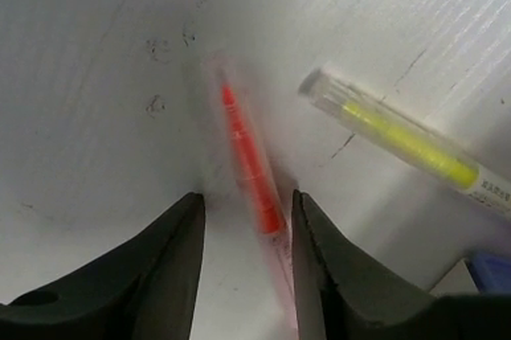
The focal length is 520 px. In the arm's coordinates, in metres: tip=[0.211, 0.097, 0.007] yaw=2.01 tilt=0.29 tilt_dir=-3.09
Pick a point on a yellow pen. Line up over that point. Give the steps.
Yellow pen: at (363, 114)
Going straight down, the gripper lands at: (245, 202)
Error right in the image ≈ 0.029 m
Error up in the image ≈ 0.032 m
Image right, in the arm's axes = (cos(yaw), sin(yaw)) = (cos(2.01), sin(2.01)) = (-0.425, 0.905)
Image up, in the arm's axes = (-sin(yaw), cos(yaw)) = (-0.905, -0.425)
Move = error right · image right + error up · image up = 0.029 · (-0.425, 0.905) + 0.032 · (-0.905, -0.425) = (-0.041, 0.013) m
Target = tip + move = (0.211, 0.097) + (-0.041, 0.013) = (0.170, 0.110) m
Length of the move = √((-0.041)² + 0.013²) = 0.043 m
Lined up before moving (within 0.02 m)? 0.043 ≥ 0.02, so no
